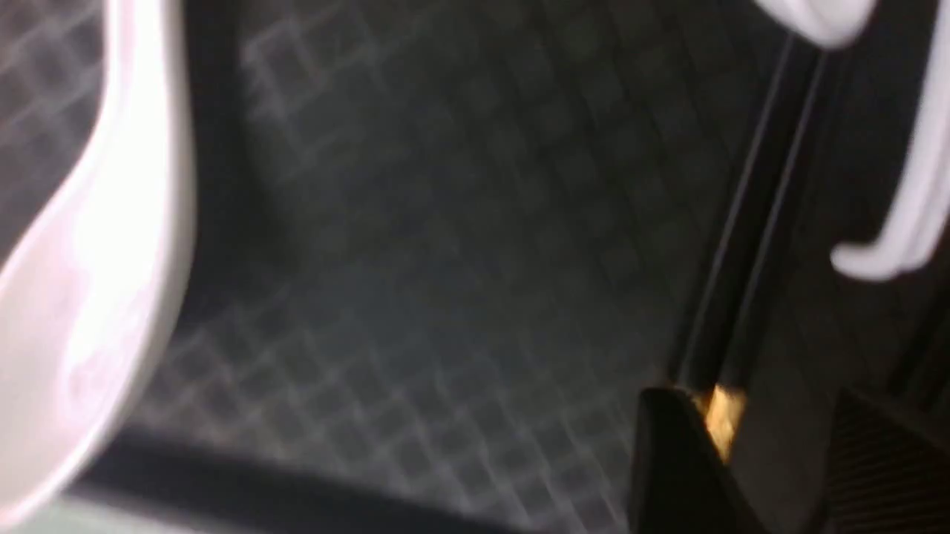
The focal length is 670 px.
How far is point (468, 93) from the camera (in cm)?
12.7
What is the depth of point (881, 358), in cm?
14.3
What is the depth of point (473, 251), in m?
0.136
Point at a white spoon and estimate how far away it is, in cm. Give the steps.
Pixel: (93, 275)
Edge pixels: (21, 238), (181, 299)
Size in the image = √((181 - 21)² + (299 - 238)²) = 171 px
Actual size ≈ 3.3 cm
Distance = focal length × actual size / size in the image = 670 × 3.3 / 171 = 12.9 cm
